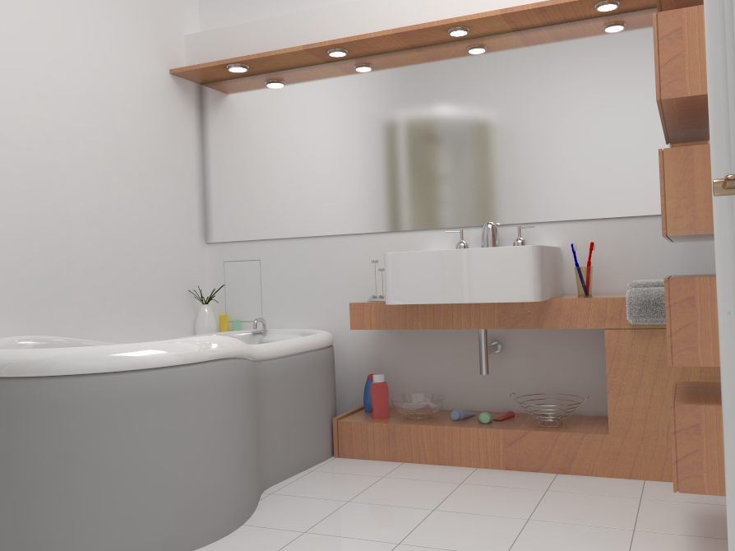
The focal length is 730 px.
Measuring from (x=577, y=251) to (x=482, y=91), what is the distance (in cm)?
87

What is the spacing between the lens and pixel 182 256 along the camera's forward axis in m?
3.87

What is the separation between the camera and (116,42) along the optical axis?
11.4ft

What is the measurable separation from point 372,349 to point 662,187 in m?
1.93

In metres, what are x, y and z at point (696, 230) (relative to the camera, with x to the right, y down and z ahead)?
(0.90, -0.12, 1.99)

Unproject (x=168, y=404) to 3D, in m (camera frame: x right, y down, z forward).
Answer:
(-0.61, 0.39, 2.24)

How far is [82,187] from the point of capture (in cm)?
325

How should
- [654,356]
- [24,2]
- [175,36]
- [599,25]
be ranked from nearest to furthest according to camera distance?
[654,356], [24,2], [599,25], [175,36]

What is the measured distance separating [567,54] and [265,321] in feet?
6.61

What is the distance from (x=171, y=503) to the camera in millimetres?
2238

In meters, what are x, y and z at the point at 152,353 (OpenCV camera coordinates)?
(-0.65, 0.24, 2.22)

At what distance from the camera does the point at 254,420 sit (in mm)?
2696

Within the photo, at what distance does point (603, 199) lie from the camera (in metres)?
3.19

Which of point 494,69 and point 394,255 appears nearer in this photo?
point 394,255

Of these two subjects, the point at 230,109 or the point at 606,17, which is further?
the point at 230,109

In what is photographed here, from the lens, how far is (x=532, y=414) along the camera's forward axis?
3081mm

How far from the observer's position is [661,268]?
3109 millimetres

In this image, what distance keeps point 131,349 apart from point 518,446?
1.63 meters

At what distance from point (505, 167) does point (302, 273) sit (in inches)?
46.7

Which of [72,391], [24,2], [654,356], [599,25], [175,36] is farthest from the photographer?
[175,36]

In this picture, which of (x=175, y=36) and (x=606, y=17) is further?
(x=175, y=36)

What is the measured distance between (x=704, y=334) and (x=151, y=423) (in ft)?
5.28

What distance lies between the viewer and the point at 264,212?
390cm
